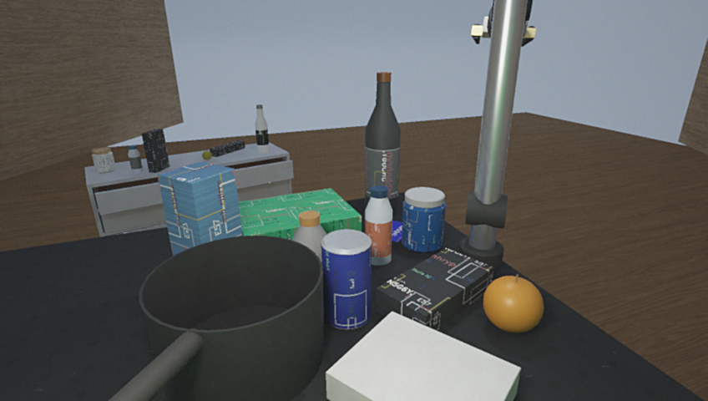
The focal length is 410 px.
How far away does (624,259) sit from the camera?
211.6 centimetres

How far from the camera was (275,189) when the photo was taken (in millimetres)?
2035

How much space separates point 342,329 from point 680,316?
1792mm

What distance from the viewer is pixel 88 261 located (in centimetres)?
73.0

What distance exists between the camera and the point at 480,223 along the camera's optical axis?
2.197 feet

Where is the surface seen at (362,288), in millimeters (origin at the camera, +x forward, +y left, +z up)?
(533, -11, -115)

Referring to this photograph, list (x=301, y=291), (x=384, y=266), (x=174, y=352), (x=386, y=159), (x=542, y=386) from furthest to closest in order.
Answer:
(x=386, y=159) → (x=384, y=266) → (x=301, y=291) → (x=542, y=386) → (x=174, y=352)

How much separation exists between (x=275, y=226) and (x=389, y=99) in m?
0.350

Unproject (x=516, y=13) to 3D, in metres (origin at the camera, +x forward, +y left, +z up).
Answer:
(0.563, -0.223, 0.256)

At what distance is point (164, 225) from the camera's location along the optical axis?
179.7 centimetres

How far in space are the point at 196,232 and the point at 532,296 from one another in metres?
0.440

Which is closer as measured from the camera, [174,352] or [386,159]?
[174,352]

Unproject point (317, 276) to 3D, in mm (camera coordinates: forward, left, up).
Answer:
(509, 45, -94)

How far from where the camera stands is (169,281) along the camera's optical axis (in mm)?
504

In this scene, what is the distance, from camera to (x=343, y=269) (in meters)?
0.514

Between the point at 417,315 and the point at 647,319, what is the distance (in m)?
1.623

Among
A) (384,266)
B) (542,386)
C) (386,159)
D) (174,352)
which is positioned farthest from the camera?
(386,159)

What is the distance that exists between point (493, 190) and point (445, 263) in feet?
0.455

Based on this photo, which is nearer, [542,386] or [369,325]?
[542,386]

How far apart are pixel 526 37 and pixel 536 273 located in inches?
56.58

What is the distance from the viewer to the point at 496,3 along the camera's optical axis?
1.882 ft

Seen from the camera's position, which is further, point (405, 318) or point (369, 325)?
point (369, 325)

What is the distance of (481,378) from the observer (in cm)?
42.3
